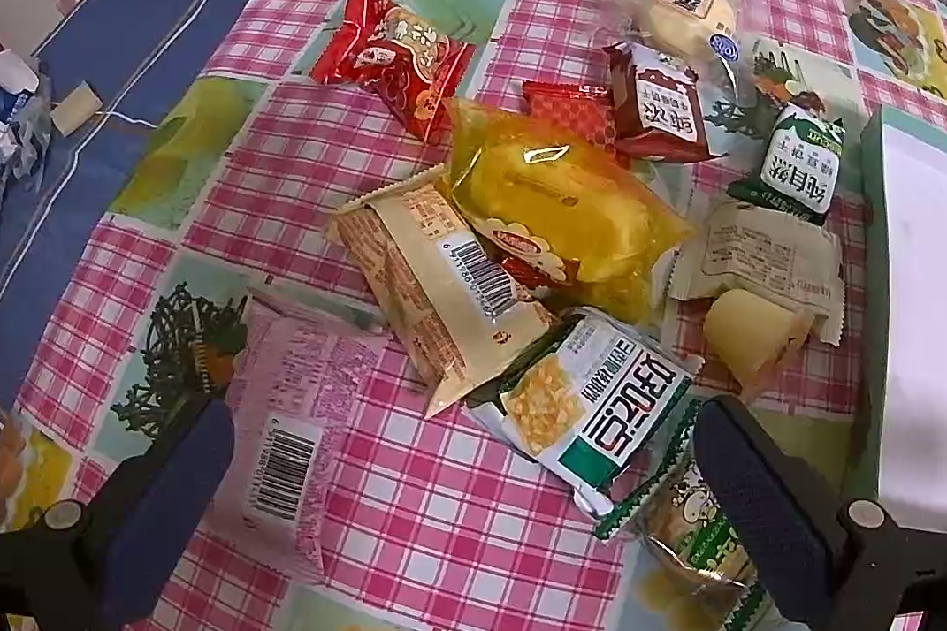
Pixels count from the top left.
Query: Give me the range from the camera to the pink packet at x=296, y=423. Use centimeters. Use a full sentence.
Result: The pink packet at x=296, y=423 has a depth from the camera of 18.1 cm.
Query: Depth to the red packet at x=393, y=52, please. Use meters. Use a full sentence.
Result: The distance between the lens and the red packet at x=393, y=52 is 0.252 m.
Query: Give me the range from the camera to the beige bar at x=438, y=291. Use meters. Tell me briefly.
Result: The depth of the beige bar at x=438, y=291 is 0.198 m.
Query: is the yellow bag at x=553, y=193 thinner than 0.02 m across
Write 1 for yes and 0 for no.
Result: 0
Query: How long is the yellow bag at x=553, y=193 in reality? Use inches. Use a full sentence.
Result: The length of the yellow bag at x=553, y=193 is about 3.7 in.
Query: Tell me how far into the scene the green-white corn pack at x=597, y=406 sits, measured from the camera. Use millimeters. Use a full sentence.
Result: The z-distance from the camera to the green-white corn pack at x=597, y=406 is 184 mm.
